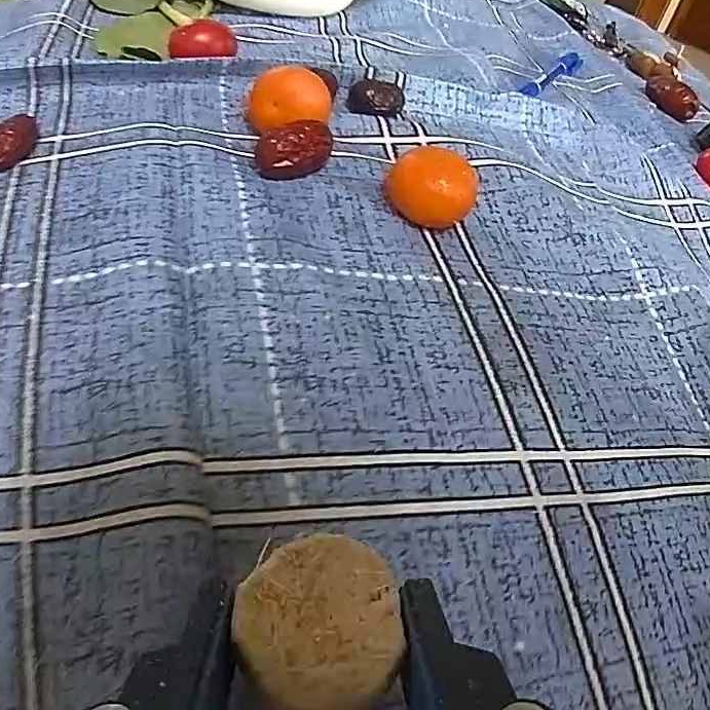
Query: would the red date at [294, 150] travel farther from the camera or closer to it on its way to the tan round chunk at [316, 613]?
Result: closer
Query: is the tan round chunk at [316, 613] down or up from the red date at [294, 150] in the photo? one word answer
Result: down
